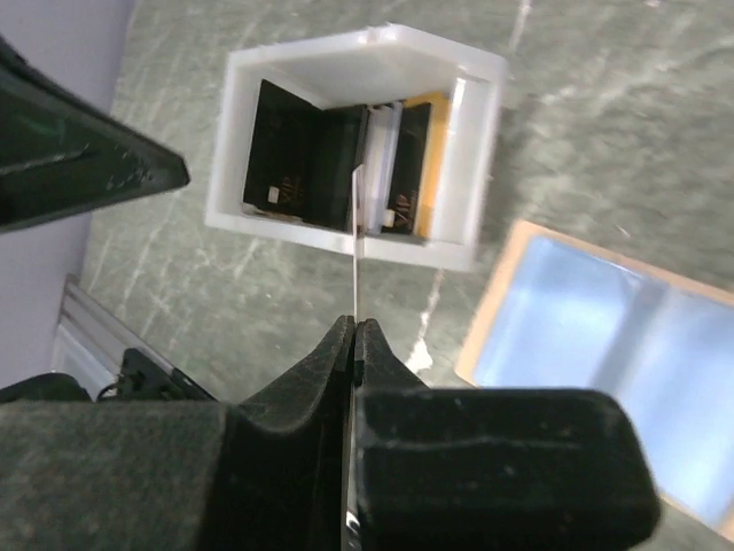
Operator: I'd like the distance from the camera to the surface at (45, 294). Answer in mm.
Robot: 602 mm
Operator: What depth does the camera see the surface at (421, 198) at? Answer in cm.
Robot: 29.1 cm
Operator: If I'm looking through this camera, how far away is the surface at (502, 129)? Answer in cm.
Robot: 27.6 cm
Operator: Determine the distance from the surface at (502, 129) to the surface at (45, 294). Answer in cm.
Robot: 62.9 cm
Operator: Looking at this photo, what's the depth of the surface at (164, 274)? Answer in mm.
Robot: 484 mm
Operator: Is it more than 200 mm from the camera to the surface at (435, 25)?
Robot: Yes
